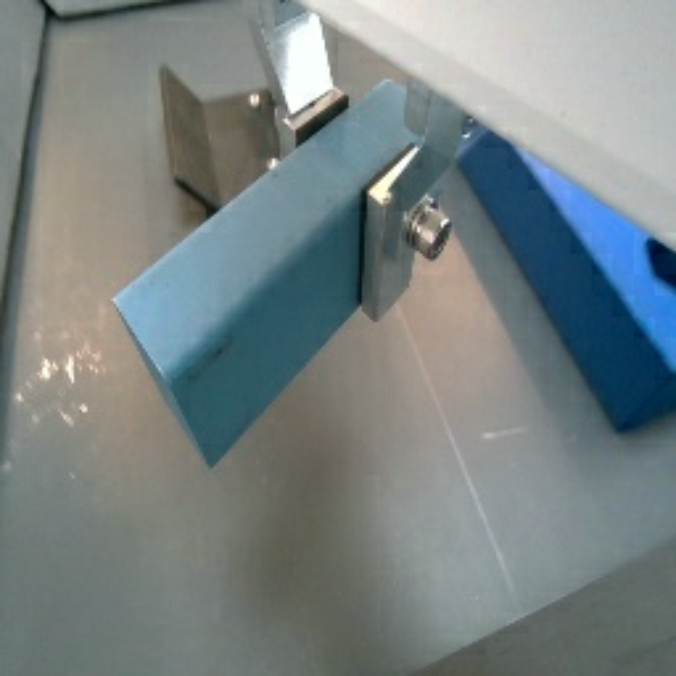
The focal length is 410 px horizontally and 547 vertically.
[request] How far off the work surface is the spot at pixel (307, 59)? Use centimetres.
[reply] Approximately 14.5 centimetres
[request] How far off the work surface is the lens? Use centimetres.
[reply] Approximately 21.3 centimetres
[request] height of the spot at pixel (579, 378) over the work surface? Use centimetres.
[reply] Approximately 0.0 centimetres
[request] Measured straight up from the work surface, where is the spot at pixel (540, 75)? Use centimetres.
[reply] Approximately 18.3 centimetres
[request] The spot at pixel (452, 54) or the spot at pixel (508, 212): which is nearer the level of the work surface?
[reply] The spot at pixel (508, 212)
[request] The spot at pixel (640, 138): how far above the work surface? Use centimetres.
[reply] Approximately 18.2 centimetres
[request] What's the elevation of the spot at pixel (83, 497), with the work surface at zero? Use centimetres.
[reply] Approximately 0.0 centimetres
